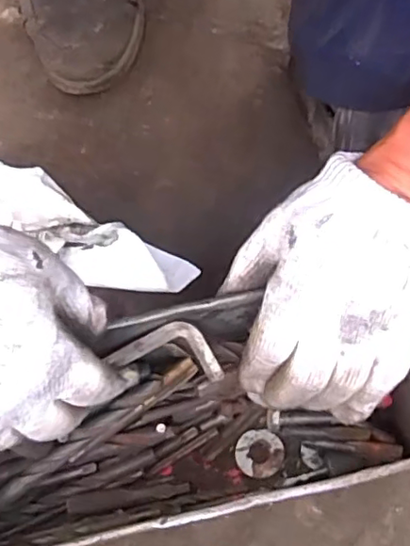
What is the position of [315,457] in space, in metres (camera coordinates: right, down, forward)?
(0.077, 0.130, 0.404)

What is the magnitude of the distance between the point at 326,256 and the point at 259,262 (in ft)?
0.161

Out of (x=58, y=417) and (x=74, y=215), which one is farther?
(x=74, y=215)

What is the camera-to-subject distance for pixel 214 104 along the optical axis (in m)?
0.534

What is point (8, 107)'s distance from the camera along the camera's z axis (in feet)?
1.762

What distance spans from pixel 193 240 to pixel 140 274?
73mm

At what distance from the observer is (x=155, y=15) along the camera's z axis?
571 millimetres

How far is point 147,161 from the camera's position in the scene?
1.694 ft

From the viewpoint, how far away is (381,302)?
317 mm

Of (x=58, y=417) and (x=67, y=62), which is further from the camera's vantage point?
(x=67, y=62)

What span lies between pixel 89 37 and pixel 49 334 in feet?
1.090

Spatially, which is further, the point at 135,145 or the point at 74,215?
the point at 135,145

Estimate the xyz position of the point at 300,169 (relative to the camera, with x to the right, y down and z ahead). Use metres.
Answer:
(0.081, -0.086, 0.504)

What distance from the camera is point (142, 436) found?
1.268ft

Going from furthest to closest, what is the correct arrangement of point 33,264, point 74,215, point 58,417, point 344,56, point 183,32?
1. point 183,32
2. point 74,215
3. point 344,56
4. point 58,417
5. point 33,264

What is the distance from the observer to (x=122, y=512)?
0.380 m

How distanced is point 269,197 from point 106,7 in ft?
0.696

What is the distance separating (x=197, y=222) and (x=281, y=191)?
0.246 feet

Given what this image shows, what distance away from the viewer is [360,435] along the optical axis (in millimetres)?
382

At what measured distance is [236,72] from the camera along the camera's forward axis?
54.6 centimetres

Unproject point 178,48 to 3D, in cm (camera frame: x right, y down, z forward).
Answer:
(-2.3, -20.3, 55.6)

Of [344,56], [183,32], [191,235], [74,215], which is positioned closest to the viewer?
[344,56]
